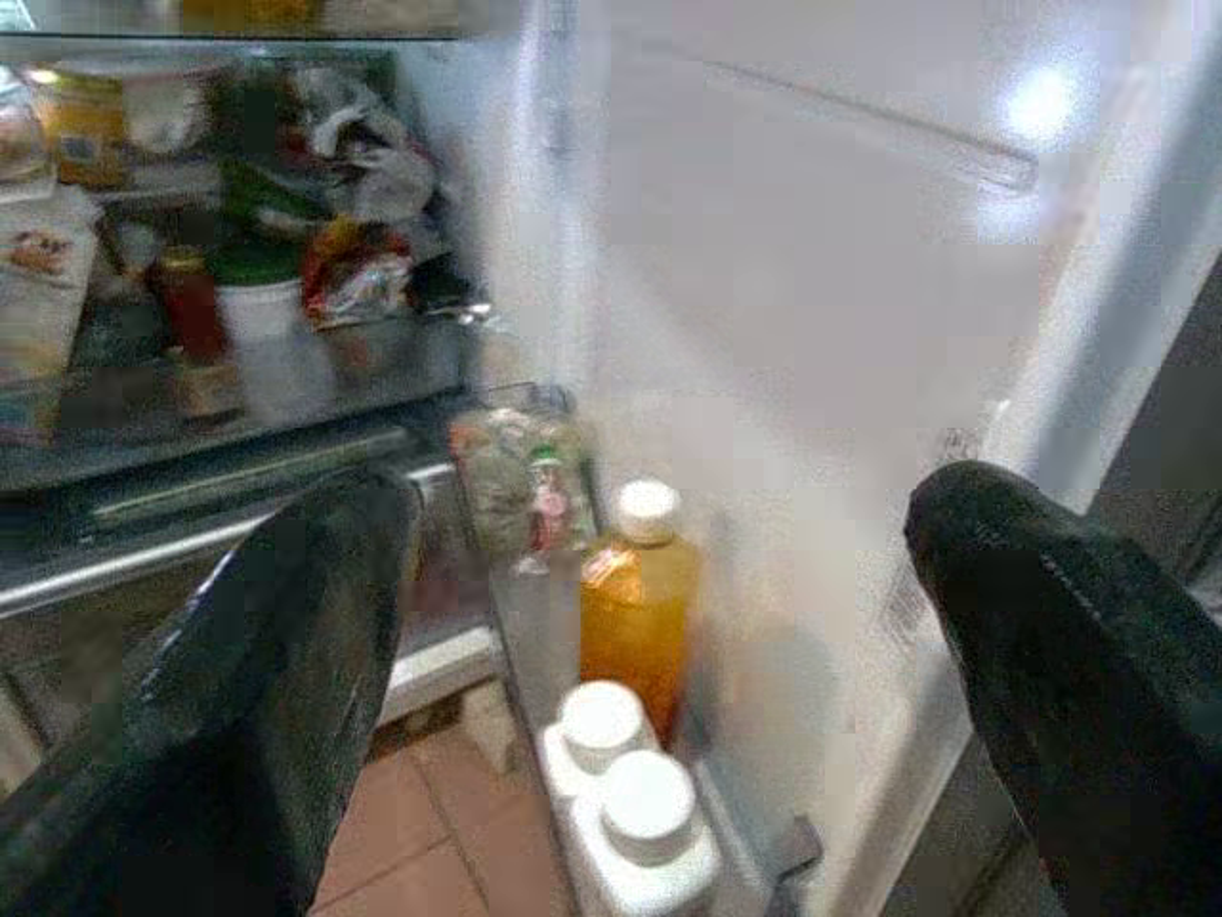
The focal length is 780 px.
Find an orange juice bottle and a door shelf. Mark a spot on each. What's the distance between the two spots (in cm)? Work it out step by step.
Orange juice bottle: pixel (634, 602), depth ~ 38.2 cm
Door shelf: pixel (736, 812), depth ~ 40.9 cm
Gap in the image plane ~ 12.9 cm
Depth gap = 40.9 - 38.2 = 2.7 cm
Straight-line distance = sqrt(gap in the image plane**2 + depth gap**2) = sqrt(12.9**2 + 2.7**2) = 13.2 cm
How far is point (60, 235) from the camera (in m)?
0.61
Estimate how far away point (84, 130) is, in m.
0.66
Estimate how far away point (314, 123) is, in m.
0.79
